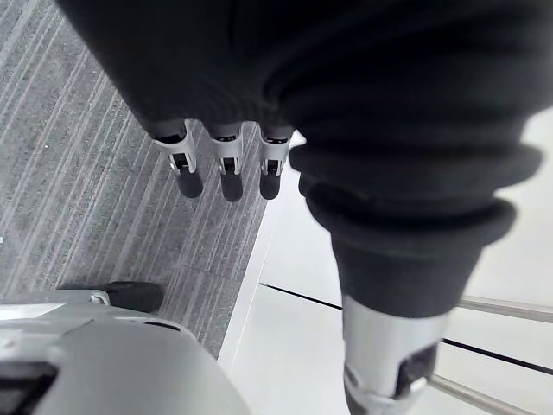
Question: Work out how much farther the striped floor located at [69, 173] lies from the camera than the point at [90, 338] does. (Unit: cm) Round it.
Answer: 30 cm

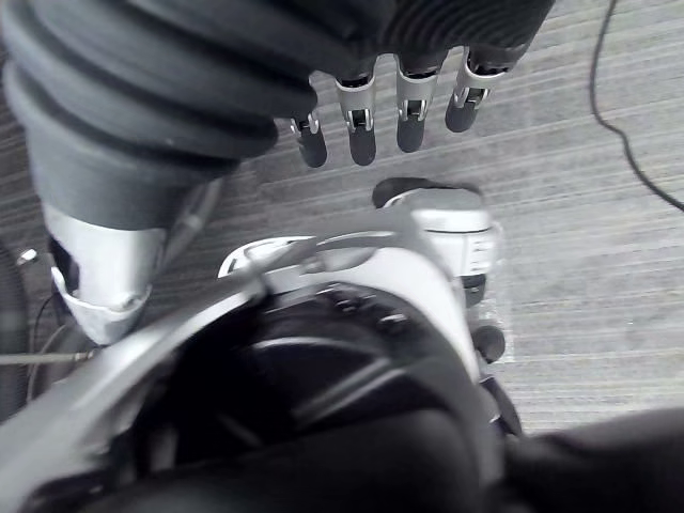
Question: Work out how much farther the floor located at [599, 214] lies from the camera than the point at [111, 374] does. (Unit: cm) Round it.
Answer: 49 cm

